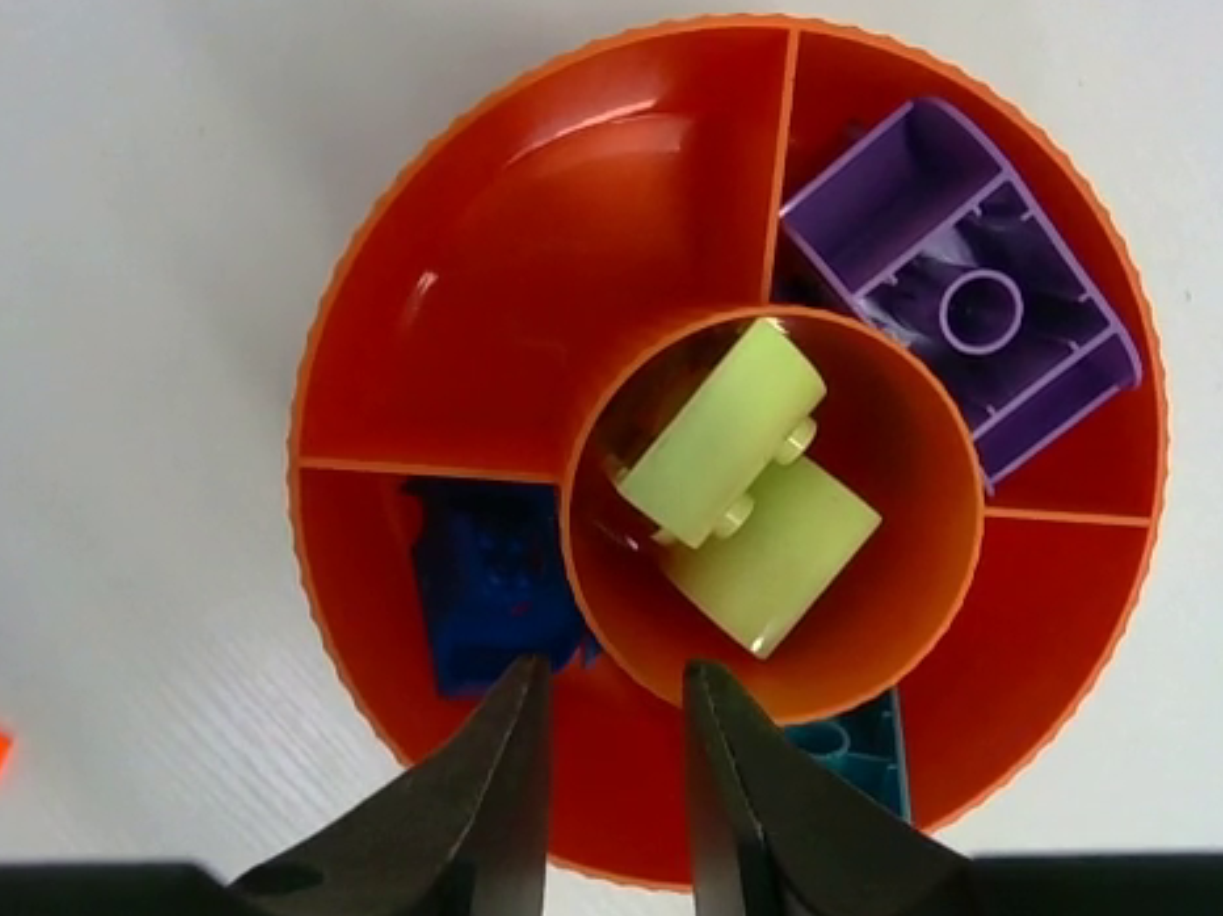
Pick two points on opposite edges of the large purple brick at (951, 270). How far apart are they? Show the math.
Physical span: about 6.1 cm
Edge pixels: (856, 144), (1069, 427)
Span in the image = sqrt((1069 - 856)^2 + (427 - 144)^2) = 354 px
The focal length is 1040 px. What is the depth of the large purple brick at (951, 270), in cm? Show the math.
Depth = focal length * physical span / span in the image = 1040 * 6.1 / 354 = 17.9 cm
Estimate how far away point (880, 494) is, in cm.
17.7
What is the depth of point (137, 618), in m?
0.262
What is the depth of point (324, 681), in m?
0.270
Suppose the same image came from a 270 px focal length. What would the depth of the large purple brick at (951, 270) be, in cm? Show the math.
Depth = focal length * physical span / span in the image = 270 * 6.1 / 354 = 4.7 cm
